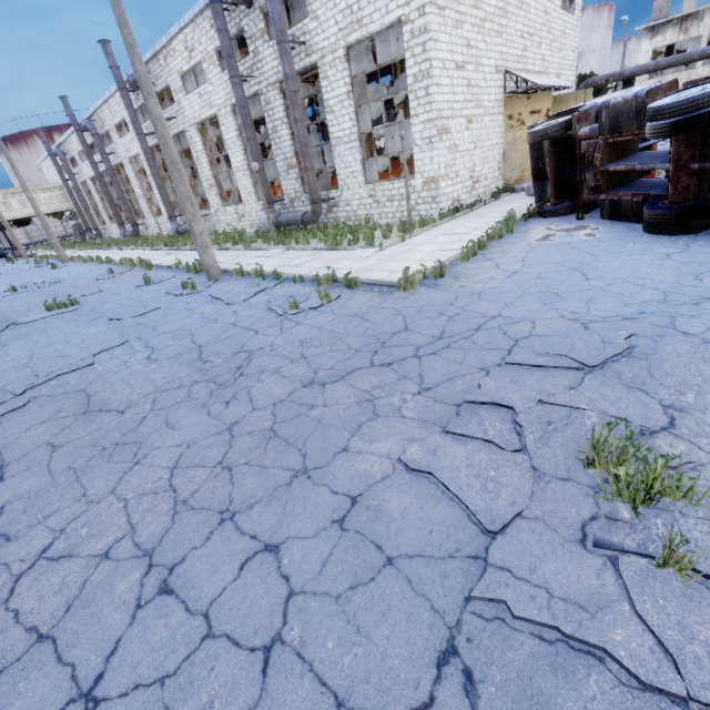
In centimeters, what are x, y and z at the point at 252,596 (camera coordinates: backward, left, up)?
(-250, 72, -170)

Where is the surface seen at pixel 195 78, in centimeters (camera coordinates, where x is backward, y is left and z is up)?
(-2717, 1218, 2119)

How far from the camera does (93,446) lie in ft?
14.8

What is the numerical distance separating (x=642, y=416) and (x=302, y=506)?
10.7 feet

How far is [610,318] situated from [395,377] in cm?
326

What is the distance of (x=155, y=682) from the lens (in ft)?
7.04

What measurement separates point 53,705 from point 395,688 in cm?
206

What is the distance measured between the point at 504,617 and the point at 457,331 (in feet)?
13.3

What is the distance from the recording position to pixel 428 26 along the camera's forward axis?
1217cm

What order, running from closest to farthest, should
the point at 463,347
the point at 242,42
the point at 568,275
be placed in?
the point at 463,347, the point at 568,275, the point at 242,42

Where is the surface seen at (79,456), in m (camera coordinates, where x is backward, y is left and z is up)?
(-4.37, 3.39, -1.25)

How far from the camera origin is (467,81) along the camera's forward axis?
14.5 m

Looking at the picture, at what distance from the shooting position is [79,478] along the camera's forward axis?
3.99 metres

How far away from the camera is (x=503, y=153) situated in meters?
18.1

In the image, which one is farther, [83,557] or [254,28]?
[254,28]

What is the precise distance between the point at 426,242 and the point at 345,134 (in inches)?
324

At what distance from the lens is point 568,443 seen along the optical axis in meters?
3.18

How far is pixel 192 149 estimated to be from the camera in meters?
24.6

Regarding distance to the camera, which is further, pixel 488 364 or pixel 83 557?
pixel 488 364

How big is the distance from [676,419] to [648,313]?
2.49 meters

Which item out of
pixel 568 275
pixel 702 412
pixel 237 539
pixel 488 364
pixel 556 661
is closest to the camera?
pixel 556 661

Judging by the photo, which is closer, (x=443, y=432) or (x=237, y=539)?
(x=237, y=539)

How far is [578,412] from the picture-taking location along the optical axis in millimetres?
3430
